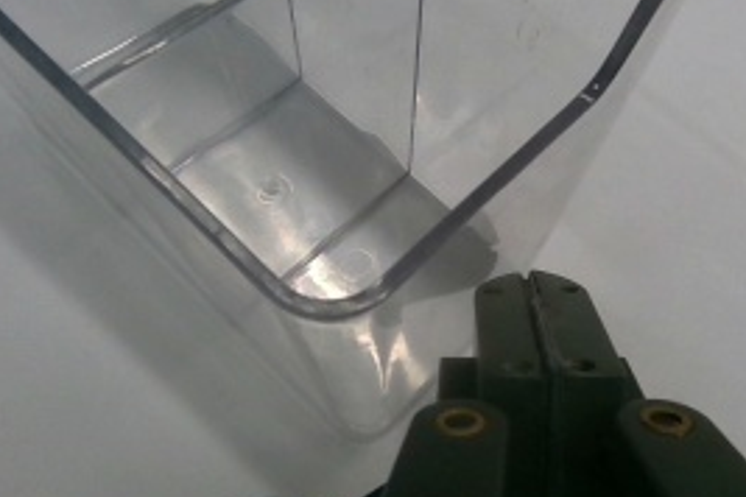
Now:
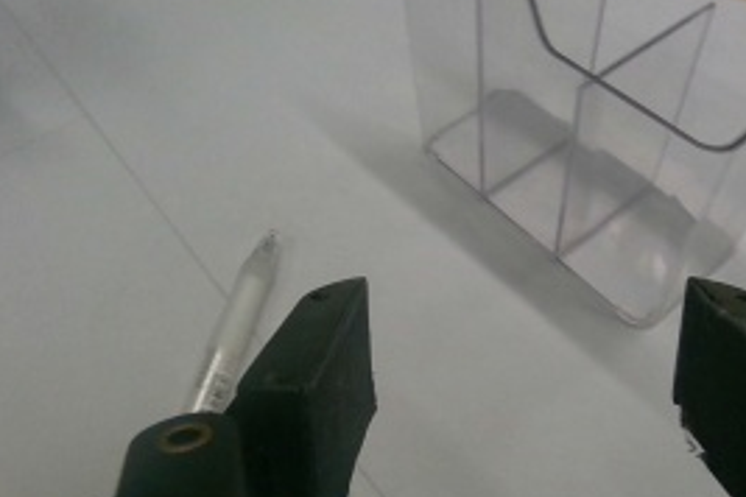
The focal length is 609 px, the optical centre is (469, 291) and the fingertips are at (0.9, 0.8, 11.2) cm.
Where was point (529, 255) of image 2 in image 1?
[197, 314]
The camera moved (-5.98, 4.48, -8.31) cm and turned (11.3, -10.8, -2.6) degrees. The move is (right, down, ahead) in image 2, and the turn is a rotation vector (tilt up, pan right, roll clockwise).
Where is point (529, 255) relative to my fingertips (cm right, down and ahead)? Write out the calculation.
In image 1: (197, 314)
Lens distortion: small
Without the rotation = (197, 314) rotated by (-11.3, 10.8, 2.6) degrees = (317, 422)
Disparity in x = 317 − 529 = -212 px
Pixels from centre = 317 − 469 = -152 px
Depth = (focal length × move right − pixels from centre × move ahead) / disparity = (609 × (-5.98) − (-152) × (-8.31)) / (-212) = (-3641.82 − 1263.12) / (-212) = -4904.94 / (-212) = 23.1 cm
Right of the camera = (x − centre x) × depth / focal length = (529 − 469) × 23.1 / 609 = 2.3 cm
Down from the camera = (y − centre y) × depth / focal length = (255 − 291) × 23.1 / 609 = -1.4 cm
Offset = (right, down, depth) − fingertips = (2.3, -1.4, 23.1) − (0.9, 0.8, 11.2) = (1.4, -2.2, 11.9) cm
Between the fingers? no
